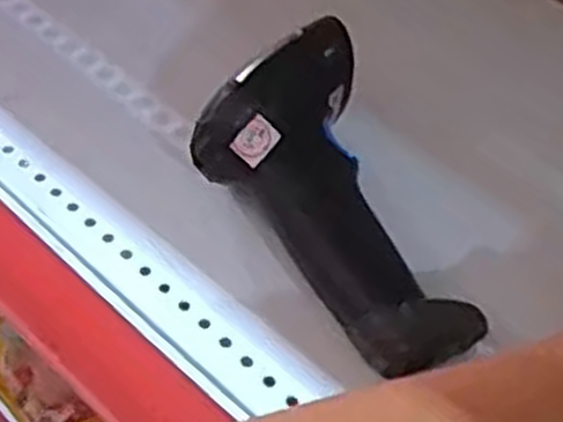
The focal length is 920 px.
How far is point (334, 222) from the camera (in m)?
0.38
